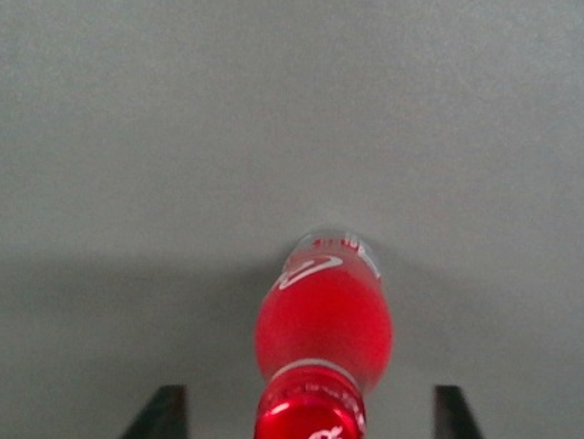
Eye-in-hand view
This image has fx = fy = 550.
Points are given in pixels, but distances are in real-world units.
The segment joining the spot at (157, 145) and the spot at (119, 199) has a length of four centimetres.
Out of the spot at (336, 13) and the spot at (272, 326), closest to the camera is the spot at (272, 326).
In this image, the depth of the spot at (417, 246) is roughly thirty centimetres.
